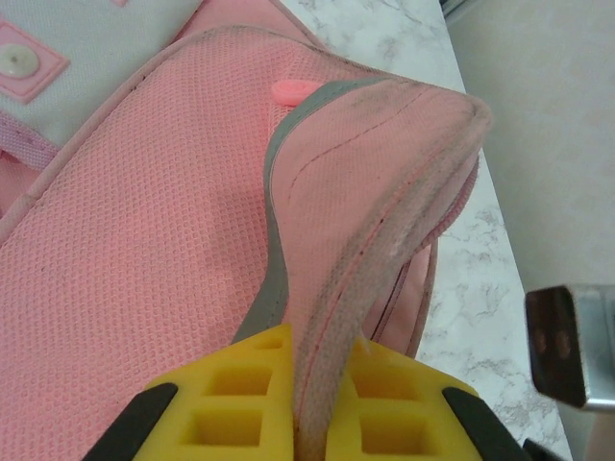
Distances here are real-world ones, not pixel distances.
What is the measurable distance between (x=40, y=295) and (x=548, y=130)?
0.571m

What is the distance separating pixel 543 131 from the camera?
498mm

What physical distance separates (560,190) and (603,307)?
1.471ft

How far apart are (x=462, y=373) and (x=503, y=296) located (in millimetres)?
126

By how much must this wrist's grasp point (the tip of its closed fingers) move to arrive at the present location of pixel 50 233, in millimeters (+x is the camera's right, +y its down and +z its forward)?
(-104, -28, 55)

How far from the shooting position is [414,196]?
64 mm

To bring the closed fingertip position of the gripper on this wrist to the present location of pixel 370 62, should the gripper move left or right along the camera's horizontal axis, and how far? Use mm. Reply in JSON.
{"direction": "right", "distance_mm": 73}

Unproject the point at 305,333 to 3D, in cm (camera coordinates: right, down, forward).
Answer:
(0.0, 1.8, 6.4)

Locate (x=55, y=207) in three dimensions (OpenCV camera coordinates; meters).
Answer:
(-0.103, -0.009, 0.154)

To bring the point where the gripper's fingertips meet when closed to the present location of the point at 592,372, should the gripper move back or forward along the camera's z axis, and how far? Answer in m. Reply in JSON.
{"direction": "forward", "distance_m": 0.028}

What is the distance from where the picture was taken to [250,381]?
71mm

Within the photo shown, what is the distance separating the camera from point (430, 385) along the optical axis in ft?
0.211

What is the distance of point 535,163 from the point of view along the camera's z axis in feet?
1.683

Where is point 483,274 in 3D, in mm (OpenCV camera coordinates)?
(219, 56, 462)

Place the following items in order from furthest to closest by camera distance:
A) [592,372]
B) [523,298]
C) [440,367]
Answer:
1. [523,298]
2. [440,367]
3. [592,372]

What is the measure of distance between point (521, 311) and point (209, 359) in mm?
519

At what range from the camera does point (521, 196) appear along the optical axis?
53.4 centimetres

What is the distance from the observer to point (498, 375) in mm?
437

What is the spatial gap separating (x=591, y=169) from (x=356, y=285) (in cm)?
53.7

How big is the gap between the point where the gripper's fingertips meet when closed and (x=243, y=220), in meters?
0.077

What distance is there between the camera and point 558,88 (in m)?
0.477

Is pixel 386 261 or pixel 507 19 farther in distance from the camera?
pixel 507 19

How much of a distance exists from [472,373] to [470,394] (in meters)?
0.407

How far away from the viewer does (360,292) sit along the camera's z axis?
0.198 feet

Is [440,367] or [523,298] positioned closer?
[440,367]

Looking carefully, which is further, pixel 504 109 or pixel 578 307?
pixel 504 109

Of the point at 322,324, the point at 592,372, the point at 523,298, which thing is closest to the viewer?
the point at 322,324
